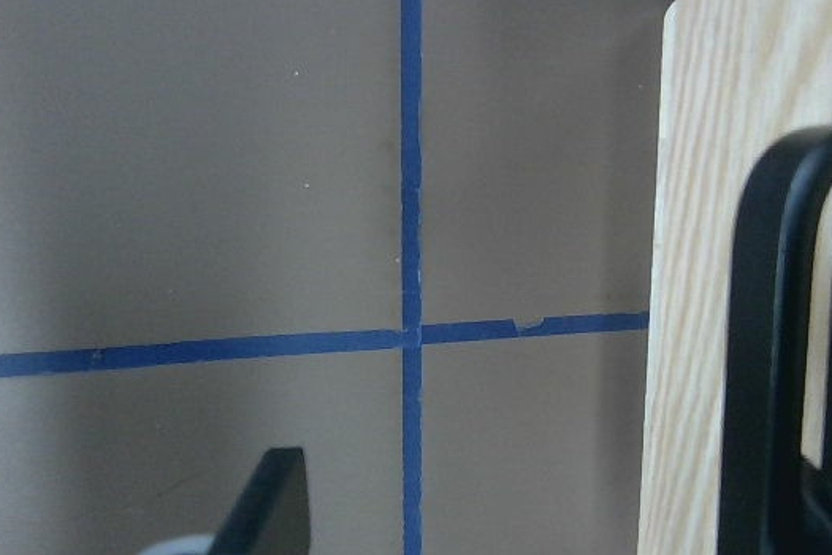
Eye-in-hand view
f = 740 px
* **sideways move to the bar near (763, 386):** Right 4cm
